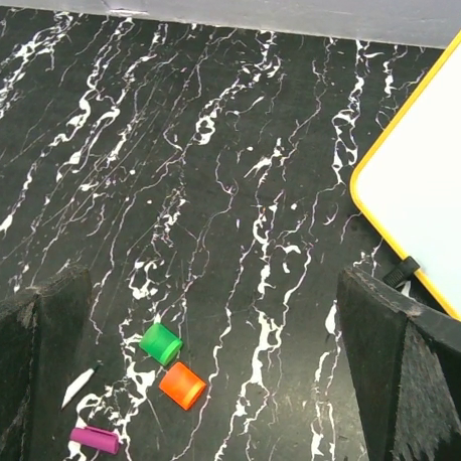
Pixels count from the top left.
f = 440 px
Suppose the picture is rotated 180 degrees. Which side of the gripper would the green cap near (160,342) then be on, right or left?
right
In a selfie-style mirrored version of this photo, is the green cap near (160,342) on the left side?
no
